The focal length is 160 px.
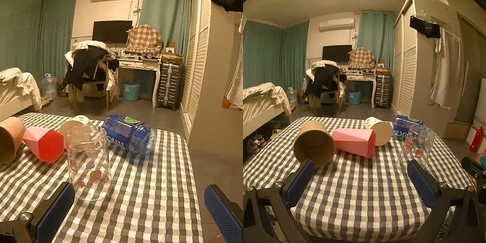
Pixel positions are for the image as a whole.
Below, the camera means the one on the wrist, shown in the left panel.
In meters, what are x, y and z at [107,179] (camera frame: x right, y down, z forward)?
(-0.021, 0.083, 0.214)

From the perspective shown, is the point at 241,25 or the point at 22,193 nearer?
the point at 22,193

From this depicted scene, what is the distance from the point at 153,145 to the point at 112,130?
0.107m

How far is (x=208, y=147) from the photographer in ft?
4.012

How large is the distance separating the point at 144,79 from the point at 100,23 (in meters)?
1.381

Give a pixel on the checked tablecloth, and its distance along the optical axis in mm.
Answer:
(140, 212), 191 mm

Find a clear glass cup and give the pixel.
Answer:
(89, 162)

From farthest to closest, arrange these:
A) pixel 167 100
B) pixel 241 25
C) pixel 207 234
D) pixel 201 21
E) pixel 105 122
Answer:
pixel 167 100, pixel 201 21, pixel 241 25, pixel 207 234, pixel 105 122

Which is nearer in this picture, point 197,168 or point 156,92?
point 197,168

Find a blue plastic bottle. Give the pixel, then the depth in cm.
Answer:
[130,135], 30.0 cm

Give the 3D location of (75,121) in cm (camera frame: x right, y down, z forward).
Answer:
(-9.3, -0.1, 30.7)

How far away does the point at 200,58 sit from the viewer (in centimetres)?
138.0

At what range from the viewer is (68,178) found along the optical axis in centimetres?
25.0

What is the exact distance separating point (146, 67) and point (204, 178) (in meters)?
1.765

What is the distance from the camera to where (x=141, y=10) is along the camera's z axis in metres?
2.258

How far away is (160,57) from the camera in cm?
228.6

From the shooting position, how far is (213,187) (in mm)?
83

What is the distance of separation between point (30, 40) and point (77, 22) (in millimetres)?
1176

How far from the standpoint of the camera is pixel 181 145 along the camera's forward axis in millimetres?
370

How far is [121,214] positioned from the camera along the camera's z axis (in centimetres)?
18.6
